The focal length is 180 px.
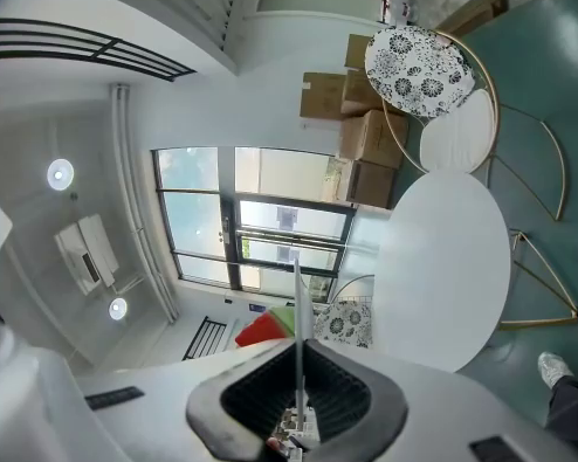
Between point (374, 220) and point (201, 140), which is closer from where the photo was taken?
point (374, 220)

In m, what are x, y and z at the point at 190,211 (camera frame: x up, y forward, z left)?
(0.475, 3.742, 2.208)

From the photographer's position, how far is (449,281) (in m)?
0.25

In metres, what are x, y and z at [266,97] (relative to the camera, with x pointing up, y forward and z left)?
(2.060, 2.437, 0.375)

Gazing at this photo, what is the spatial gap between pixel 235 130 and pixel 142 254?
11.211ft

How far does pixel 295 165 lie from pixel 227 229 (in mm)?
1921

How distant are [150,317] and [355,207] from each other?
243.90 inches

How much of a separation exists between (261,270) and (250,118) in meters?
3.14

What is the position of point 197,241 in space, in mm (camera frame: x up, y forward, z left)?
(-220, 4046, 2214)

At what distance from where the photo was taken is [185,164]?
332.8 centimetres

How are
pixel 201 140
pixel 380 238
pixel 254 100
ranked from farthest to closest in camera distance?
pixel 201 140, pixel 254 100, pixel 380 238

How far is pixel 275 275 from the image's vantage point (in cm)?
413.1

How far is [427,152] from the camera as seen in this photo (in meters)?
0.59

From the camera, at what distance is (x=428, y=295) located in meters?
0.30

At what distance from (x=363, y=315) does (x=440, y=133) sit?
0.98 metres

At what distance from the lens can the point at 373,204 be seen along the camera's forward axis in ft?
6.03

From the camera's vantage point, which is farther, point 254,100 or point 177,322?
point 177,322

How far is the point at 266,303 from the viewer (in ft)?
13.56

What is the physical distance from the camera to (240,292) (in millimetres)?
4393

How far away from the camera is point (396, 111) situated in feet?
5.32

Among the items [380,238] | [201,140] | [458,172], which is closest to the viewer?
[458,172]

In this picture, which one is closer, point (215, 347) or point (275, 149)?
point (275, 149)

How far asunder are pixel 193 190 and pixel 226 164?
94.5cm
